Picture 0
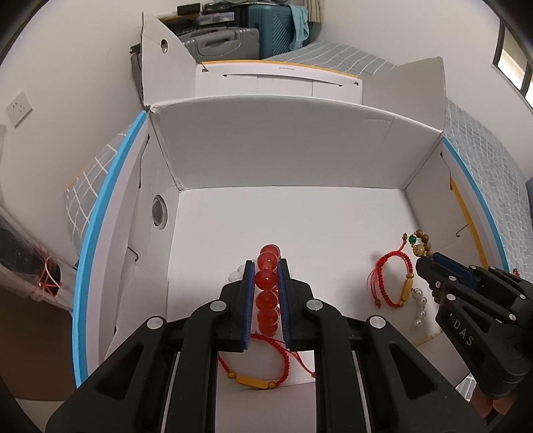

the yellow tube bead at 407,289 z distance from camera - 18.4 cm
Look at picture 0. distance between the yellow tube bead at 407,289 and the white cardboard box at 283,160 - 20.5 cm
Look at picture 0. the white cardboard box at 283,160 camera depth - 21.3 cm
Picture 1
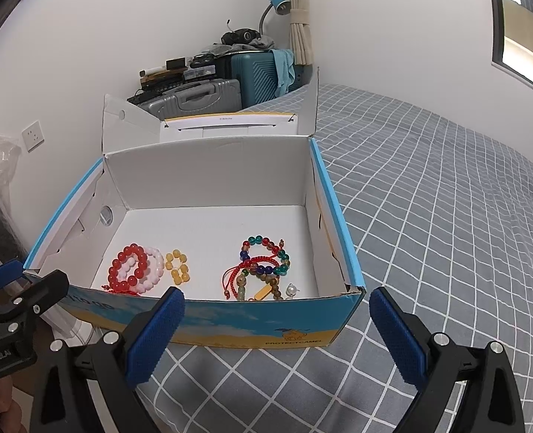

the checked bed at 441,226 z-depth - 32.8 cm
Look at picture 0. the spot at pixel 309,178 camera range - 24.0 cm
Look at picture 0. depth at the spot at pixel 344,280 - 19.6 cm
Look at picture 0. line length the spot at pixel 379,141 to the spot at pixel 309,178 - 9.7 cm
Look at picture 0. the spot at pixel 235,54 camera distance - 55.1 cm
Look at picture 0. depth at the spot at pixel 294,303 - 7.5 cm
